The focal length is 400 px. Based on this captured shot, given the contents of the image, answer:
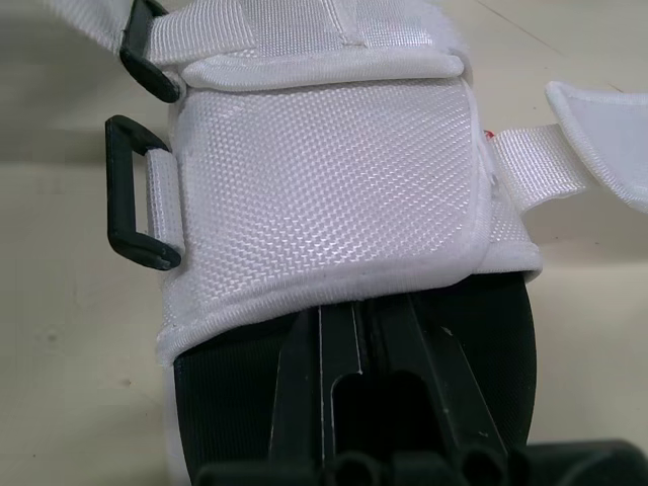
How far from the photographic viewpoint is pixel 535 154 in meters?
0.129

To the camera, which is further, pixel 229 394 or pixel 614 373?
pixel 614 373

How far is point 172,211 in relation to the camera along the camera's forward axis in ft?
0.323

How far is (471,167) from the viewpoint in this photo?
0.319 ft

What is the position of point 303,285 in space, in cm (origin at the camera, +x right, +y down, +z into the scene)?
(-0.4, 0.8, 7.7)

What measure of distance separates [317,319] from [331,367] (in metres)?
0.014

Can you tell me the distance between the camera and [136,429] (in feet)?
0.366

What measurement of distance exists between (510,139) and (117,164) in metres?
0.118

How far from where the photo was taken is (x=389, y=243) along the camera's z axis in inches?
3.16

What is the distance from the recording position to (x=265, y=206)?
9.1 centimetres

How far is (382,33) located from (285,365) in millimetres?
92

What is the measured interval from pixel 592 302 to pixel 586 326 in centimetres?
1.0

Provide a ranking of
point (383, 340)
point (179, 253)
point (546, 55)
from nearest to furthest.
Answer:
point (383, 340), point (179, 253), point (546, 55)

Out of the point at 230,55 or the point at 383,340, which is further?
the point at 230,55

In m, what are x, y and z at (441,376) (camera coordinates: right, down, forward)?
(0.018, 0.021, 0.061)

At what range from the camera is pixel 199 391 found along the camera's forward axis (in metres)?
0.091

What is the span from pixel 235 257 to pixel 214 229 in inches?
0.43

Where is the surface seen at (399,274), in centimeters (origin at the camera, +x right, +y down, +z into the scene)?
(1.4, 0.6, 7.8)

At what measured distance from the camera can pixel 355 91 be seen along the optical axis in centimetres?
10.5

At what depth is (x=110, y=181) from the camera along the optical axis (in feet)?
0.291

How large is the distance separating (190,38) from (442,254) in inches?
3.54

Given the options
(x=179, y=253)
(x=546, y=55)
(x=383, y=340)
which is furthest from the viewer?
(x=546, y=55)
